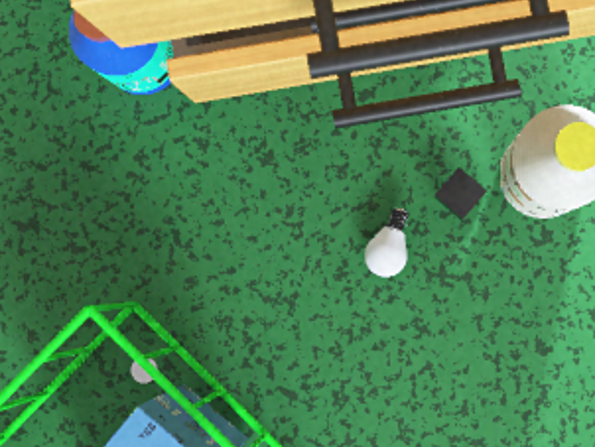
Q1. Need the farther of the block at (460, 193) and the bottle at (558, 162) from the camera.
A1. the block

Q2. Say the depth of the point at (530, 195).
A2. 32.8 inches

Q3. What distance separates the bottle at (558, 162) from the block at (460, 193)?
A3. 6.9 inches

